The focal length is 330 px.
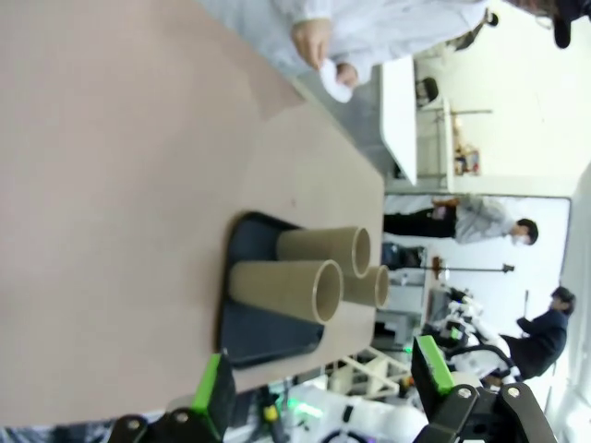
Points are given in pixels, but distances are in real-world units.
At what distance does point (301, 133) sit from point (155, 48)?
0.379 m

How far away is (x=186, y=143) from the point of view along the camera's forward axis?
439mm

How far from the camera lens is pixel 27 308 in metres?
0.254

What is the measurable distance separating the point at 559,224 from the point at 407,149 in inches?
85.00

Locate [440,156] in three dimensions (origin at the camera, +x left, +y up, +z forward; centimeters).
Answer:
(-173.9, 84.3, 373.3)

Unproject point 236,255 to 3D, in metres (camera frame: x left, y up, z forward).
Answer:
(0.093, -0.045, 0.530)

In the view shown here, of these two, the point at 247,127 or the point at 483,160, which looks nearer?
the point at 247,127

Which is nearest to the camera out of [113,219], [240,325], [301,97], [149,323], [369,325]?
[113,219]

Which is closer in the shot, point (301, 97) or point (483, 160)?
point (301, 97)

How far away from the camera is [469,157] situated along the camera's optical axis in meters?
4.233

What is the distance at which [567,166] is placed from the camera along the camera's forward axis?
3.031 m

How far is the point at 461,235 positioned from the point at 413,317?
0.734 meters

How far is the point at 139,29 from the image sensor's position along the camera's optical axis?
35.6 cm

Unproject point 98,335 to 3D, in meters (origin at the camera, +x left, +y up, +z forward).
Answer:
(0.223, -0.123, 0.325)

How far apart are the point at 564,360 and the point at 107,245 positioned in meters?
3.825

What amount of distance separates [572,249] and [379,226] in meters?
2.649

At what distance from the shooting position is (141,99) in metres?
0.372

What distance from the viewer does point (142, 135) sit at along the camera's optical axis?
1.240 feet

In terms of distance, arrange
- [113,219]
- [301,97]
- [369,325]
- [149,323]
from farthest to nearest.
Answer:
[369,325] → [301,97] → [149,323] → [113,219]

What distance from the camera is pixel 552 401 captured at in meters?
2.434

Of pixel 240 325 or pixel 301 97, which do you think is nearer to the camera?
pixel 240 325

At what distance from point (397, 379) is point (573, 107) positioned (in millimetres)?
3650

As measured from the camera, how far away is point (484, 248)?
9.322 ft
